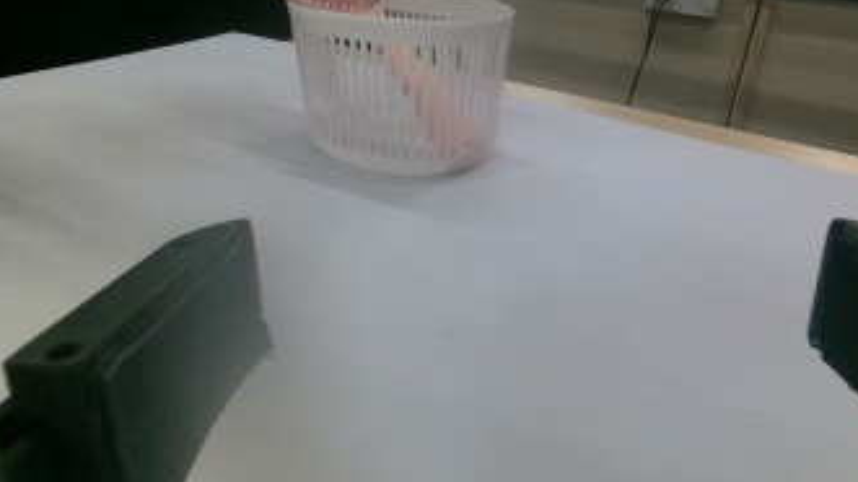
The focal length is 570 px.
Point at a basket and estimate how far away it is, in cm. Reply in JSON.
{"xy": [403, 63], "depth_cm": 30.4}
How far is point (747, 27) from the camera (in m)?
1.349
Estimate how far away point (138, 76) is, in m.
0.501
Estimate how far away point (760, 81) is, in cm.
138.9
